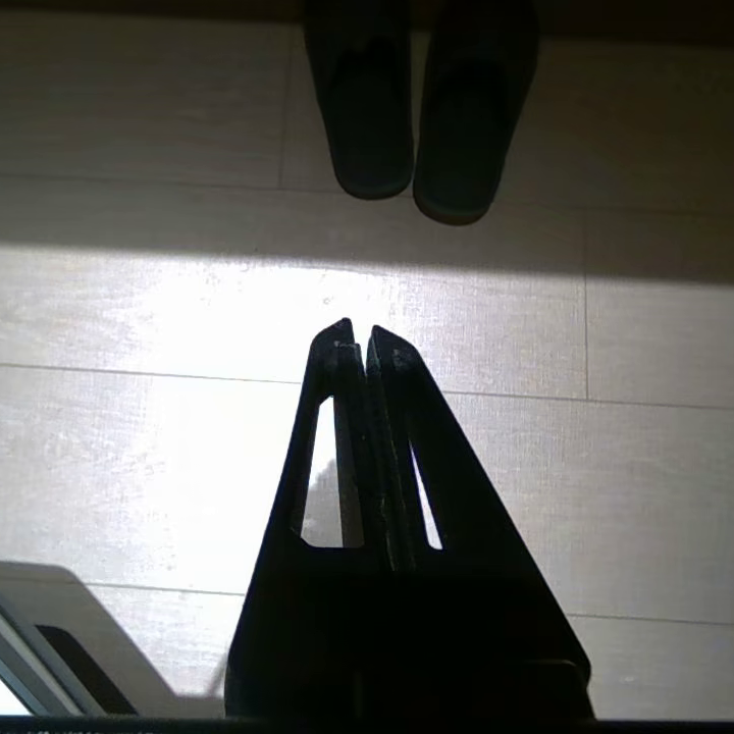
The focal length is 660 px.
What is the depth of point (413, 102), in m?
0.684
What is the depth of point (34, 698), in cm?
35.9
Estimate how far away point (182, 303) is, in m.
0.639
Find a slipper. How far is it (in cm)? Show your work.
Location: (347, 90)
Endpoints: (317, 100), (410, 97)
Size in the image = √((410 - 317)² + (100 - 97)²) = 93 px
Physical size ≈ 9.4 cm
Depth = focal length × physical size / size in the image = 660 × 9.4 / 93 = 66.7 cm
